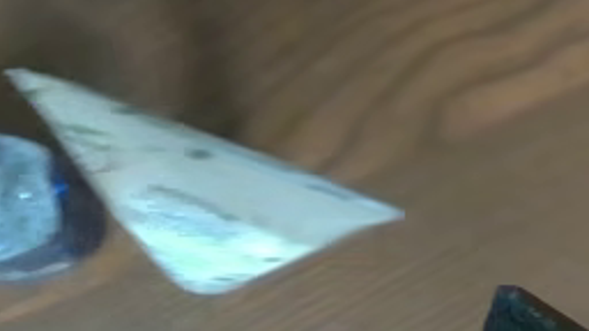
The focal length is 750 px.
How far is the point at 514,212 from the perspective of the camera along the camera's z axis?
359 mm

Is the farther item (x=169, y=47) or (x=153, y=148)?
(x=169, y=47)

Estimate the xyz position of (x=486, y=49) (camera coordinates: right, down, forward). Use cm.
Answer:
(9.1, -5.7, 37.2)

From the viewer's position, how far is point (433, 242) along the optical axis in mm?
353

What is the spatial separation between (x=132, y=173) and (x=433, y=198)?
0.217 metres

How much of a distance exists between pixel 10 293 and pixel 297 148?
14.6 centimetres

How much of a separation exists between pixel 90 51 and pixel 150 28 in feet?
0.103

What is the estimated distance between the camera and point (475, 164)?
0.361 metres

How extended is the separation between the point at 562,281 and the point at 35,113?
0.249 m

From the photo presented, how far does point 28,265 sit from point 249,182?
0.494ft

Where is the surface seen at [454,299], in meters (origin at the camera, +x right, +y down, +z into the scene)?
(0.067, 0.057, 0.349)

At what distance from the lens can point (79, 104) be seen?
0.474 ft

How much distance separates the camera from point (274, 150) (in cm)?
35.2

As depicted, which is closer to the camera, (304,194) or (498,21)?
(304,194)

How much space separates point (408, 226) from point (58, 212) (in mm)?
168

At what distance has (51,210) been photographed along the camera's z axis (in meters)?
0.242

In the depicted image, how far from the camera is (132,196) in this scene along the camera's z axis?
6.95 inches

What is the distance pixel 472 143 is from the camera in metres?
0.363

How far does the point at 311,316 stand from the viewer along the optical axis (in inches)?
13.42

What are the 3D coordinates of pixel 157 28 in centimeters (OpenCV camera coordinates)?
(-6.7, -6.7, 35.7)
